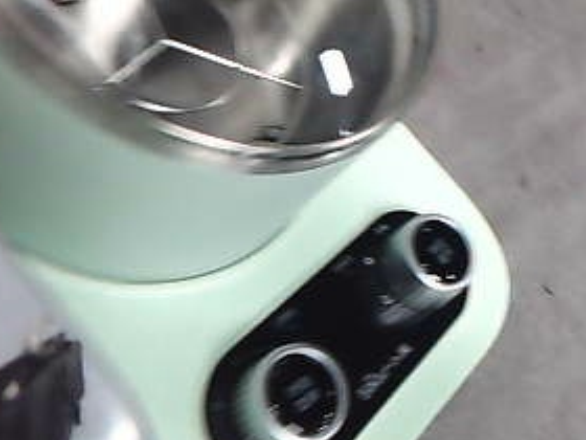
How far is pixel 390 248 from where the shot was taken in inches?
14.32

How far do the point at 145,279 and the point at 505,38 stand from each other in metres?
0.32

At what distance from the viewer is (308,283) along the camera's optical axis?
1.148 feet

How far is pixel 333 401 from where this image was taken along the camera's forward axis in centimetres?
31.7

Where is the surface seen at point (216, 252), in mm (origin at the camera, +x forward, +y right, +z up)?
(319, -25, -10)

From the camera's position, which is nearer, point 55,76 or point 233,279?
point 55,76

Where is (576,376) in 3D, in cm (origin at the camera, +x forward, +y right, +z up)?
(46.6, 14.0, -7.7)

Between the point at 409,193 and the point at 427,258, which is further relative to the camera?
the point at 409,193

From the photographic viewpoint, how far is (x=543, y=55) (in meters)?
0.56

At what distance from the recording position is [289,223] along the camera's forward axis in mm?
359

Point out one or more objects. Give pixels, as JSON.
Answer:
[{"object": "steamer", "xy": [151, 80]}]

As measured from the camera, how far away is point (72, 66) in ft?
0.81

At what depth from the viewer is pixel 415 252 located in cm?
36.0

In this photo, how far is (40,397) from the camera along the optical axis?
115mm

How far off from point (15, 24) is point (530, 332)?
0.31m

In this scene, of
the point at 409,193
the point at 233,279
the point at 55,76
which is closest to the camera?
the point at 55,76

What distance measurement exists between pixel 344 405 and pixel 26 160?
0.13 metres

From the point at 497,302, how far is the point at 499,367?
2.76 inches
